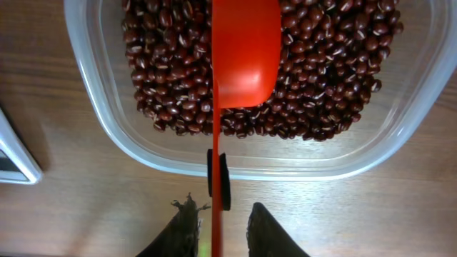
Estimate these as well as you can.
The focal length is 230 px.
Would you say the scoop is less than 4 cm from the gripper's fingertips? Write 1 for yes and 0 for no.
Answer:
0
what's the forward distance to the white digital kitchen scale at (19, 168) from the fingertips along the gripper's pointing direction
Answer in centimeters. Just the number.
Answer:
11.7
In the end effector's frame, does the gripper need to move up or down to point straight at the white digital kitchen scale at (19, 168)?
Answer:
down
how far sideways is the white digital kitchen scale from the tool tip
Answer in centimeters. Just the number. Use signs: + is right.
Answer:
-20.6
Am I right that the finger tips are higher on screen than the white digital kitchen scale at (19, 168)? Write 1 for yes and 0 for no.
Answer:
0
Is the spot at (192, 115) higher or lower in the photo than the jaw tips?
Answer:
higher
